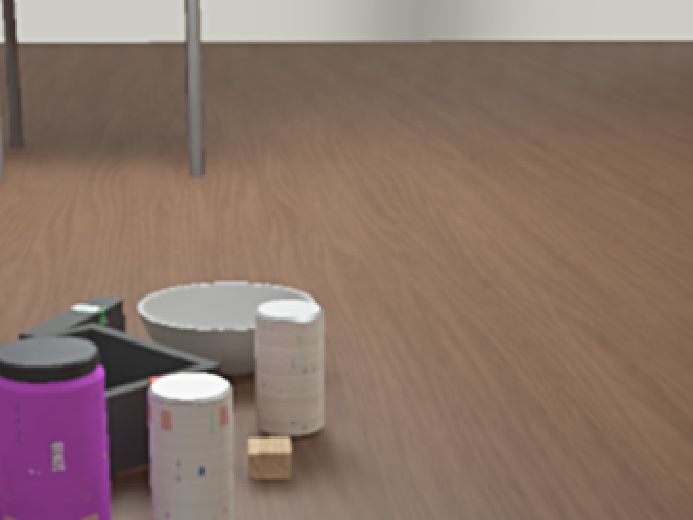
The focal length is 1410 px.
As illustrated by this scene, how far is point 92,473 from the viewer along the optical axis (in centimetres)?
110.5

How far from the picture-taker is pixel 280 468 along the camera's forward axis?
1241 mm

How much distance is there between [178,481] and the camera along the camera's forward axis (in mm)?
1102

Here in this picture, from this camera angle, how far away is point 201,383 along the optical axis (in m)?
1.12

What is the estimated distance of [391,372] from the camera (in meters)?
1.55

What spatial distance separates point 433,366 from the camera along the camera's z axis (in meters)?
1.57

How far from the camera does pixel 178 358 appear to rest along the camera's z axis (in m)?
1.35
